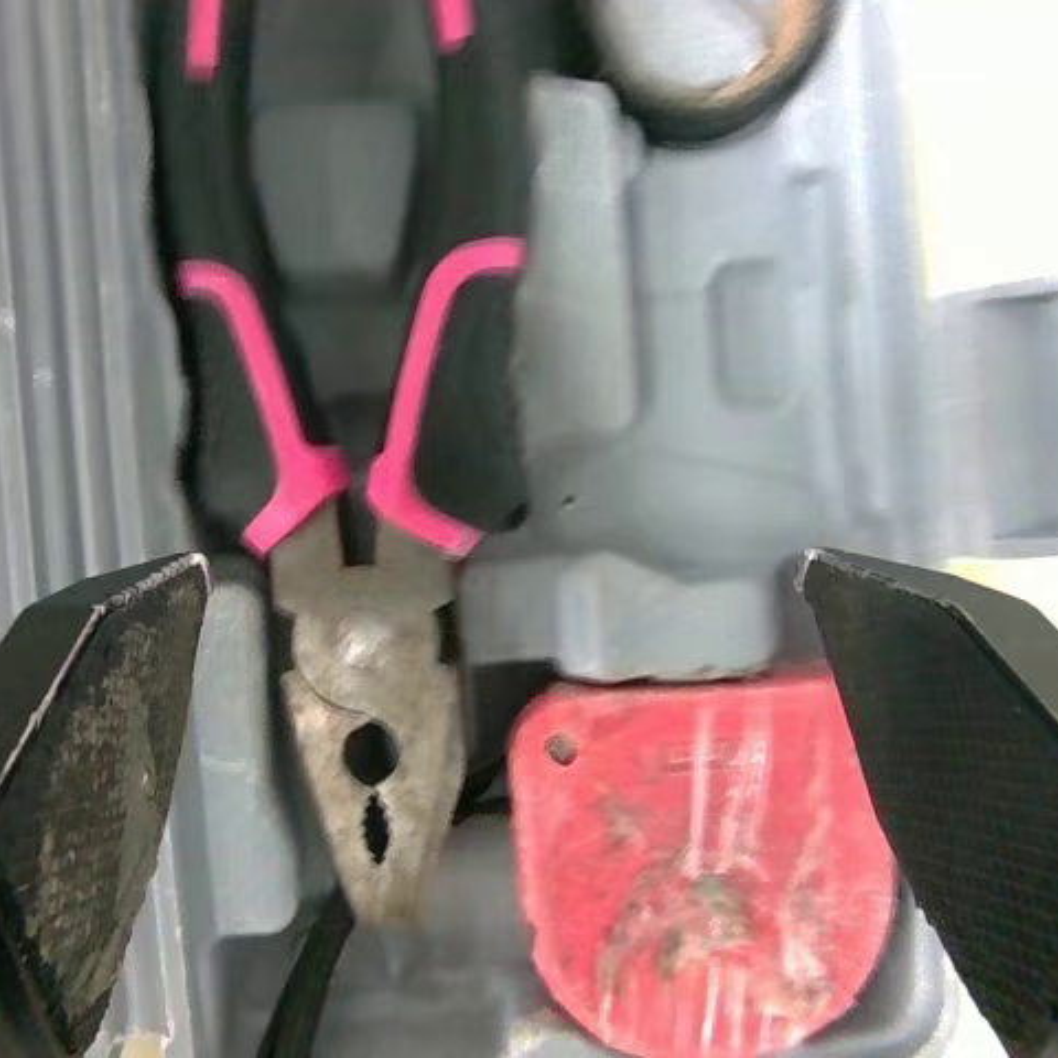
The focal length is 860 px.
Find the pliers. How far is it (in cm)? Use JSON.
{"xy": [360, 541], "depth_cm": 12.9}
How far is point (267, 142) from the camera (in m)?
0.130
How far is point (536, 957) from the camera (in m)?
0.129
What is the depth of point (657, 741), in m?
0.125
